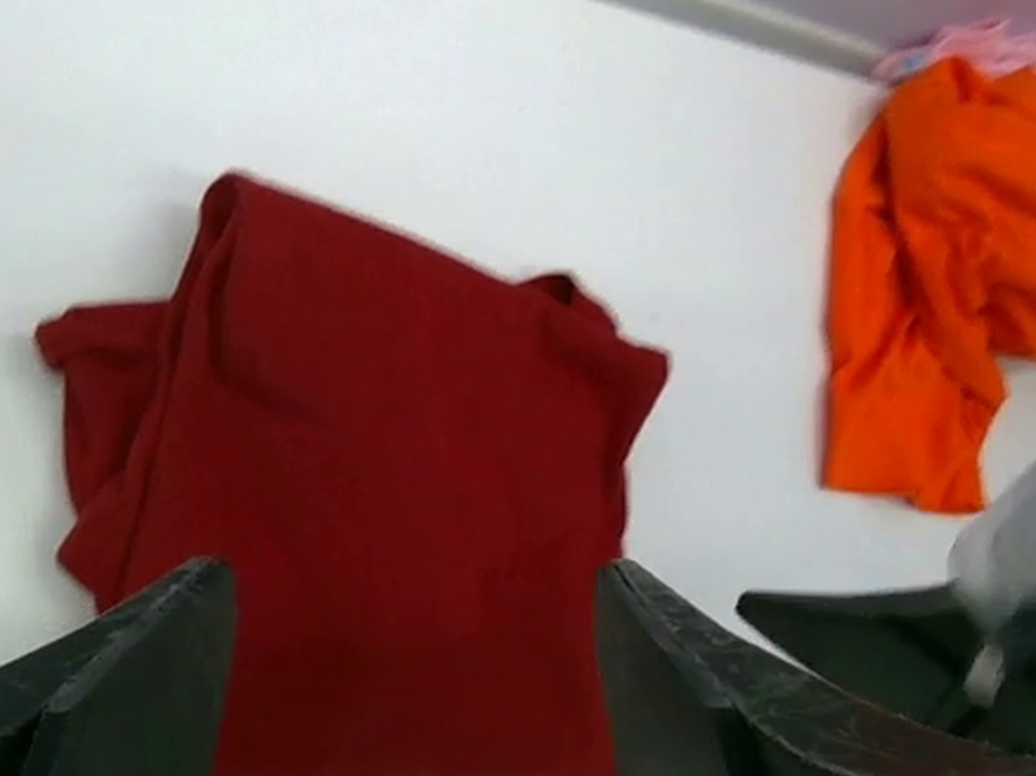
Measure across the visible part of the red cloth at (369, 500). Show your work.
Physical size ≈ 23.8 cm
Endpoints: (66, 459), (620, 534)
Size in the image = √((620 - 66)² + (534 - 459)²) = 559 px
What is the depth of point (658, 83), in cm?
52.3
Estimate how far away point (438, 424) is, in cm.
37.9
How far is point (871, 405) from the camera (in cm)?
55.0
